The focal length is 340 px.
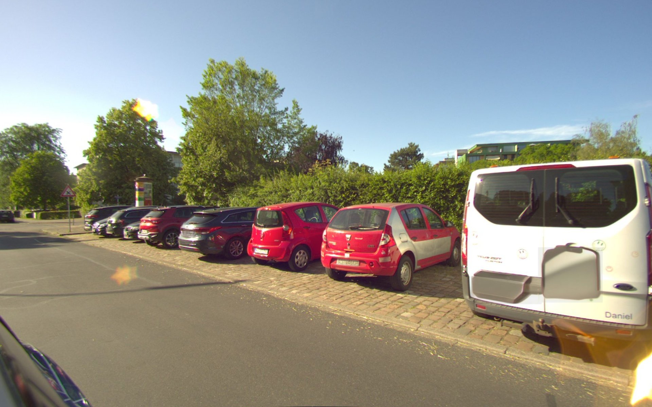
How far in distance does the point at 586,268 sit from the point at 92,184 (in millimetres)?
57609

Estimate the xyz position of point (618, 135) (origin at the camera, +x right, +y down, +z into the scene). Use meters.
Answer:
(44.63, -9.77, 50.73)

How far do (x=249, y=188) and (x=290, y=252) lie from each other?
39.7 feet

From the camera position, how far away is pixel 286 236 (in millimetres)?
7758

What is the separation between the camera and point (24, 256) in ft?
37.4

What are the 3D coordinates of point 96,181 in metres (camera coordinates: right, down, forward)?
(-31.70, -2.84, 47.80)

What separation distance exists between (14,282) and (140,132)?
5052cm

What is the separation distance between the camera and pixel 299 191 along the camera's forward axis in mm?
15774

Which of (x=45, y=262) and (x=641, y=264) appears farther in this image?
(x=45, y=262)

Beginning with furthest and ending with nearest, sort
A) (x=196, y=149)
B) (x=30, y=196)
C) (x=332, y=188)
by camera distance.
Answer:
(x=30, y=196)
(x=196, y=149)
(x=332, y=188)

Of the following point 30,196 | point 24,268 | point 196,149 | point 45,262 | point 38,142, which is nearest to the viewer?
point 24,268

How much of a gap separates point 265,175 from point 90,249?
30.5ft

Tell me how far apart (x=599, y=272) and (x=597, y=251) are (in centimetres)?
20

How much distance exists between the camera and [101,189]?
47.1 metres

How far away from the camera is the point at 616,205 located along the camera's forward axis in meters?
3.13

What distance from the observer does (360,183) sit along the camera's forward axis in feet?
44.6

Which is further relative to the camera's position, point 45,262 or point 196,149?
point 196,149

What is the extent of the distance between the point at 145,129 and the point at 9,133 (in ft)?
159

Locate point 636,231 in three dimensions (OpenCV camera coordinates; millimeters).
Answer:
(2790, 248, 2995)

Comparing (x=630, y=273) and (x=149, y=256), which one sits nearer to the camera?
(x=630, y=273)

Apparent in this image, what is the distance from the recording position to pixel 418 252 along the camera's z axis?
6189mm

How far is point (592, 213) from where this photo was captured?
3.32 meters

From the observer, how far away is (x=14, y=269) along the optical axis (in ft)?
29.5
